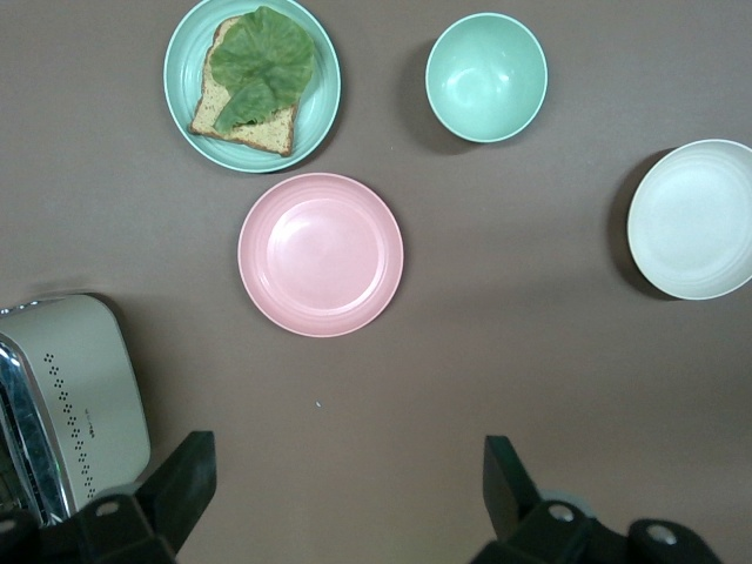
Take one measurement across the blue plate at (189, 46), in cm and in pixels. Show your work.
True size ≈ 19.9 cm
Edges: (165, 86), (340, 86)
Apparent size = 340 − 165 = 175 px
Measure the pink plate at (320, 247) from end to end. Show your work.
True size ≈ 20.0 cm
Edges: (320, 173), (320, 336)
Apparent size = 336 − 173 = 163 px
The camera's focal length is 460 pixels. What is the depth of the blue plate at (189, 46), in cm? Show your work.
Depth = focal length × true size ÷ apparent size = 460 × 19.9 ÷ 175 = 52.3 cm
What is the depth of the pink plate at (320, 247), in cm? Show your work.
Depth = focal length × true size ÷ apparent size = 460 × 20.0 ÷ 163 = 56.4 cm
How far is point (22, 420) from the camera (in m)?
0.408
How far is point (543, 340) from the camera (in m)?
0.605
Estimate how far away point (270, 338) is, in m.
0.590
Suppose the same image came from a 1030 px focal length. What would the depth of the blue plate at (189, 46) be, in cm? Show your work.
Depth = focal length × true size ÷ apparent size = 1030 × 19.9 ÷ 175 = 117.1 cm
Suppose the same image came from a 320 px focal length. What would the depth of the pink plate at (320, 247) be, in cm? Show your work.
Depth = focal length × true size ÷ apparent size = 320 × 20.0 ÷ 163 = 39.3 cm
